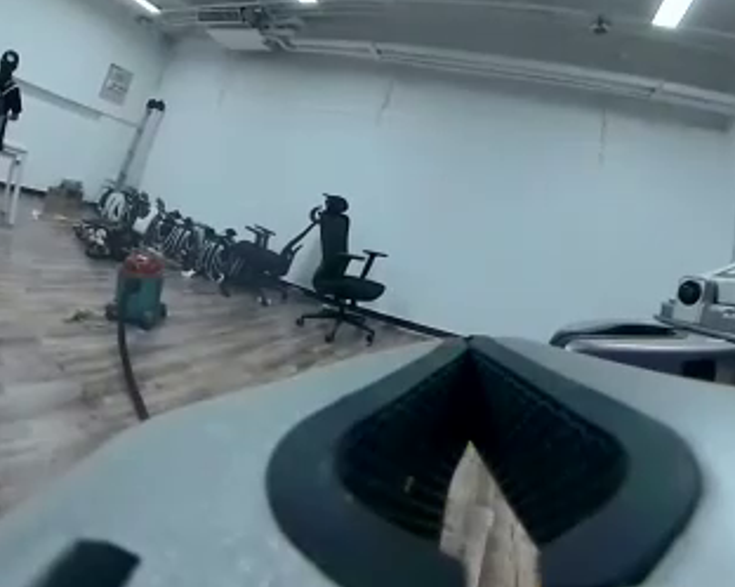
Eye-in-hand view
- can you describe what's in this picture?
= a tilted view of a big white-walled room with black office chairs along the wall, a canister vacuum on the floor, and part of a pale gripper or device with a dark opening up close.
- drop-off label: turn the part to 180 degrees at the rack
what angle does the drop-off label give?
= 180 degrees
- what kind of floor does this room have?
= it's a wood-look plank floor in brown and greyish tones.
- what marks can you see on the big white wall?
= a few thin crack-like lines
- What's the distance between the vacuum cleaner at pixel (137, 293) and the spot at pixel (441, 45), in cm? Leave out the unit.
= 348
